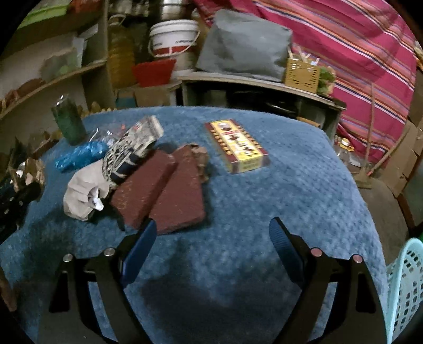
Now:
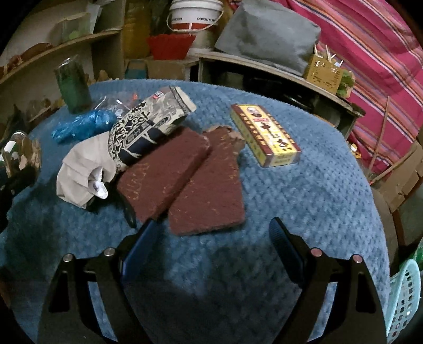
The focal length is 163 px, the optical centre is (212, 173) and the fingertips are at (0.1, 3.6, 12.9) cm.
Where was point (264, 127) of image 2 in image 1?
[232, 139]
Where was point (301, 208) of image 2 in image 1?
[268, 205]
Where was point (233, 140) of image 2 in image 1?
[196, 155]
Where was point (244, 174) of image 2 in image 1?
[214, 181]
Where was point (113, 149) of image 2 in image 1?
[106, 173]
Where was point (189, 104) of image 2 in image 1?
[159, 130]
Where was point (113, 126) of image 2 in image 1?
[106, 155]
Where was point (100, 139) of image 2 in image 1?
[95, 166]
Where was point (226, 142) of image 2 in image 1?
[188, 157]
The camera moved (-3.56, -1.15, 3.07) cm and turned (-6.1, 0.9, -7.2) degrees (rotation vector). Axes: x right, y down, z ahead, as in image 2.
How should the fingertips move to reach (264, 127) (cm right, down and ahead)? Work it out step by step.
Match in image 1: (232, 139)
Lens distortion: too large to triangulate
Estimated depth ≈ 20.7 cm
Right of the camera ≈ 7.1 cm
Down from the camera ≈ -6.2 cm
From the fingertips = (right, down, depth) − fingertips = (7.1, -6.2, 20.7) − (0.1, 3.6, 12.9) = (7.0, -9.8, 7.8) cm
Would the fingertips close on that exact spot? no
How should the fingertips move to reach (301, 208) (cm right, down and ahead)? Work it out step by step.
Match in image 1: (268, 205)
Lens distortion: too large to triangulate
Estimated depth ≈ 14.7 cm
Right of the camera ≈ 9.2 cm
Down from the camera ≈ 3.6 cm
From the fingertips = (right, down, depth) − fingertips = (9.2, 3.6, 14.7) − (0.1, 3.6, 12.9) = (9.1, 0.0, 1.8) cm
Would the fingertips close on that exact spot? no
